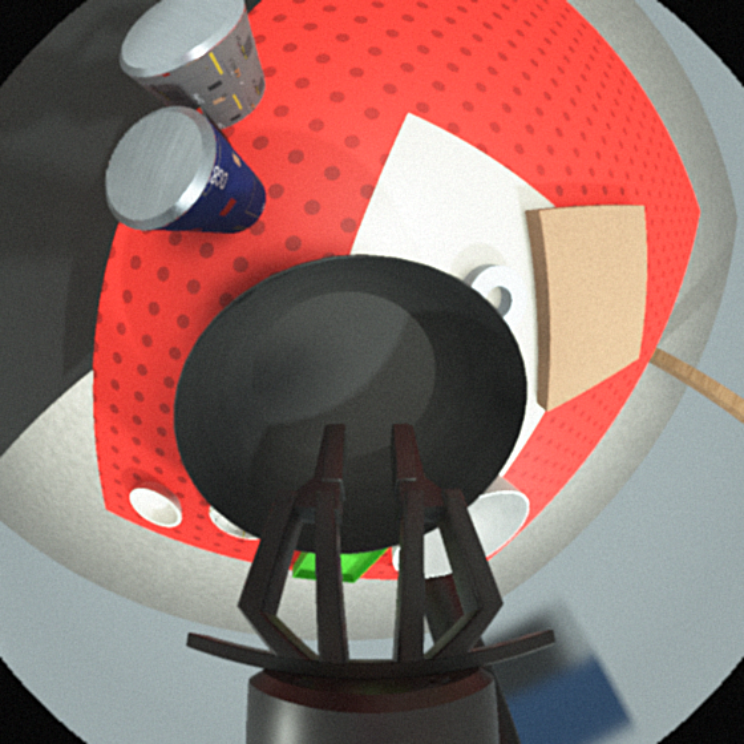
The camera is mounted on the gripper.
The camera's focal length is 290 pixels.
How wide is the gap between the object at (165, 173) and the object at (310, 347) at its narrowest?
Roughly 4.1cm.
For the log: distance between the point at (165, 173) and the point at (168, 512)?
Roughly 40.6cm.
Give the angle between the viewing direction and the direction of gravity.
Roughly 27 degrees.
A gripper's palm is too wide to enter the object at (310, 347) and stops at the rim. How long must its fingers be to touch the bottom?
Roughly 10.0cm.
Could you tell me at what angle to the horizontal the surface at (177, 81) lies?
Roughly 90 degrees.
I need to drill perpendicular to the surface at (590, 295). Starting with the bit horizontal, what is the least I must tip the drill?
Roughly 90 degrees.
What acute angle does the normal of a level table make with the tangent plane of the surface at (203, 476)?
Roughly 2 degrees.
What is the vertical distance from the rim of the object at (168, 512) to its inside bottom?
Roughly 1.8cm.
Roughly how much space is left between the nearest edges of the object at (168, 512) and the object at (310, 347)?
Roughly 15.0cm.
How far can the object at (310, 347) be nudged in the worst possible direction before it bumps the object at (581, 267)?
Roughly 10.4cm.
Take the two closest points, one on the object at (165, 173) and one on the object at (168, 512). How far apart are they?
Roughly 29.9cm.
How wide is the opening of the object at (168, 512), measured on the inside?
Roughly 6.7cm.
